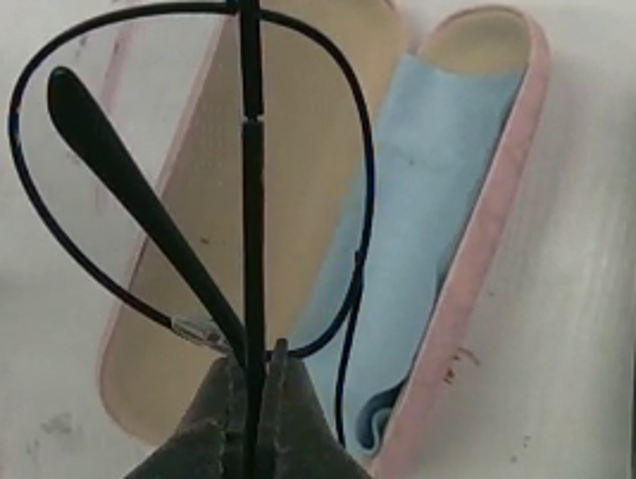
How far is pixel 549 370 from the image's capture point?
0.935ft

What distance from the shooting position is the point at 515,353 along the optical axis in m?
0.289

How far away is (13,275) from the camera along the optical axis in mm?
348

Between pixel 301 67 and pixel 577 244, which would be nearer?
pixel 577 244

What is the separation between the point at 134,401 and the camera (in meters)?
0.286

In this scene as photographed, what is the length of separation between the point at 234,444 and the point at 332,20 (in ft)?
0.701

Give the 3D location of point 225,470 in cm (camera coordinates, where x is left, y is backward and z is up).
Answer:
(1.0, -9.8, -2.4)

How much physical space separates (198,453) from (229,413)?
0.049 ft

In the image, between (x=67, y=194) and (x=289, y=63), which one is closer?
(x=289, y=63)

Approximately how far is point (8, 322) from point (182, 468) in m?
0.267

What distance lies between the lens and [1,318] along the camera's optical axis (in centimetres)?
34.7

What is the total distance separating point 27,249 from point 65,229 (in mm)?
17

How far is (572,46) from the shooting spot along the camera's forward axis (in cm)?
29.5

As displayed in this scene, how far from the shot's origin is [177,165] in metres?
0.291

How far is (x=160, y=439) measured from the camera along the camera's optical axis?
29.3cm

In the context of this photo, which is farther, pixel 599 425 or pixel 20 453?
pixel 20 453

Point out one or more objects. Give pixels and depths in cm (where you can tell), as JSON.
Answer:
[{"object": "light-blue cloth", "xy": [427, 160], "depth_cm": 28.8}, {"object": "sunglasses", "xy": [244, 160]}, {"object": "open pink case", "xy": [148, 380], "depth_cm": 28.8}]

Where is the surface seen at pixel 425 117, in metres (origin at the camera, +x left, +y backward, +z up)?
(-0.033, -0.293, 0.038)
